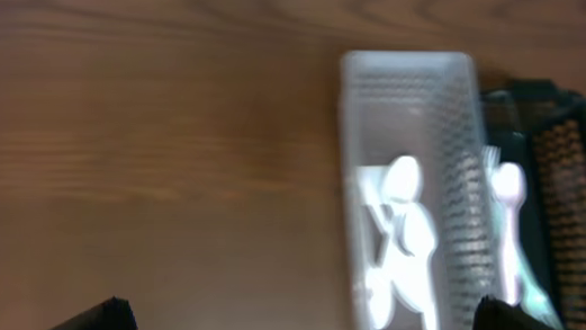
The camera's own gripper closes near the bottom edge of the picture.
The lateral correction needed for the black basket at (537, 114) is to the right.
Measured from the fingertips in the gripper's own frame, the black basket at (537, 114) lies 260 mm right, 29 mm down and 325 mm forward.
